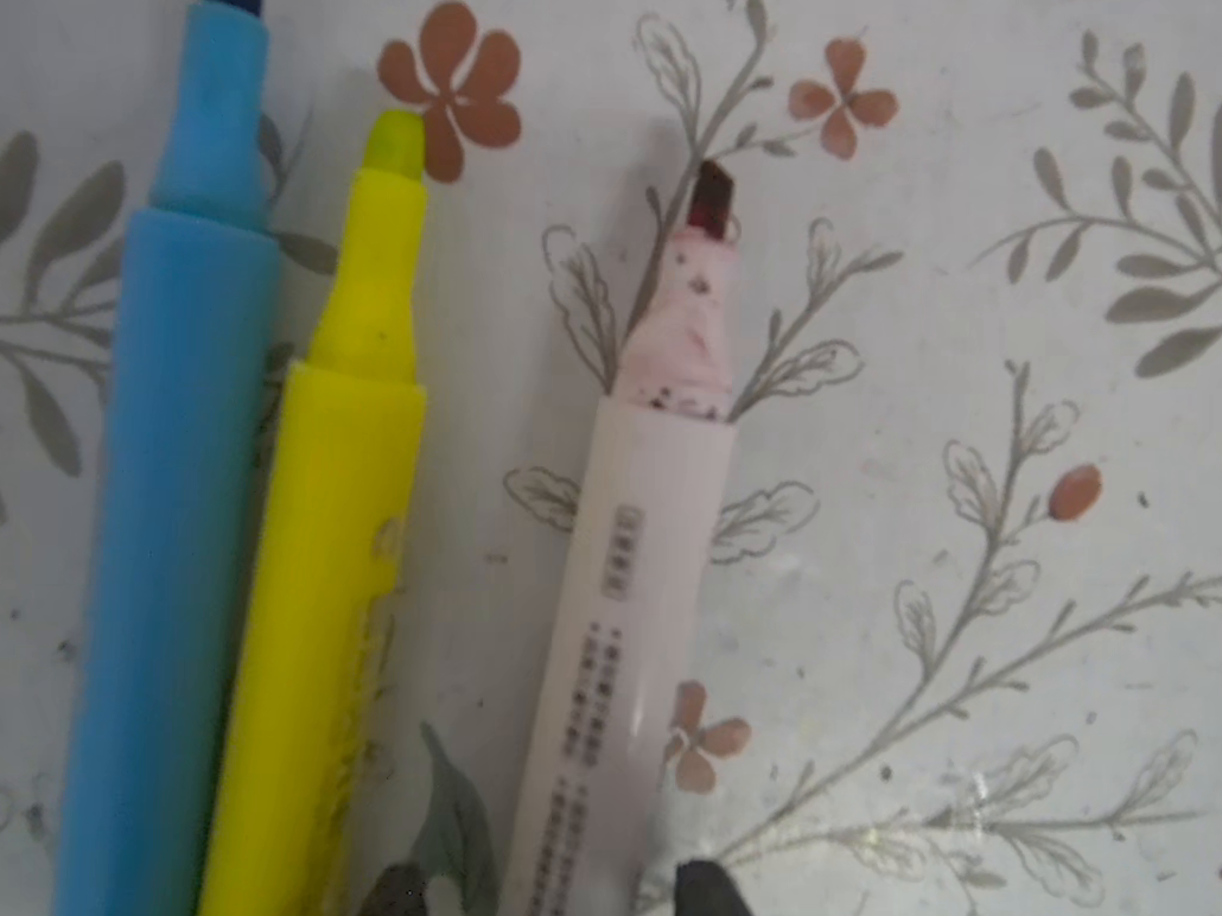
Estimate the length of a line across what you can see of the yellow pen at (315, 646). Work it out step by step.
True size ≈ 1.3 cm
Edge pixels: (244, 635), (372, 656)
Apparent size = √((372 - 244)² + (656 - 635)²) = 130 px
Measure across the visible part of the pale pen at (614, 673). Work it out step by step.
True size ≈ 1.4 cm
Edge pixels: (547, 658), (677, 687)
Apparent size = √((677 - 547)² + (687 - 658)²) = 133 px
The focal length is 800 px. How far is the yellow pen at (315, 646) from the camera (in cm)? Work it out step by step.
Depth = focal length · true size / apparent size = 800 · 1.3 / 130 = 8.0 cm
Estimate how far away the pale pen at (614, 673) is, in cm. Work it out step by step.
Depth = focal length · true size / apparent size = 800 · 1.4 / 133 = 8.4 cm
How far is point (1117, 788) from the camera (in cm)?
10.9
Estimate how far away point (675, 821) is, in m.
0.105
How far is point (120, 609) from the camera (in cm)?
8.1
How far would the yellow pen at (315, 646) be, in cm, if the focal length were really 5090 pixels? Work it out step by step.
Depth = focal length · true size / apparent size = 5090 · 1.3 / 130 = 50.9 cm
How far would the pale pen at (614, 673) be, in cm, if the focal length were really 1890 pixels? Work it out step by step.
Depth = focal length · true size / apparent size = 1890 · 1.4 / 133 = 19.9 cm
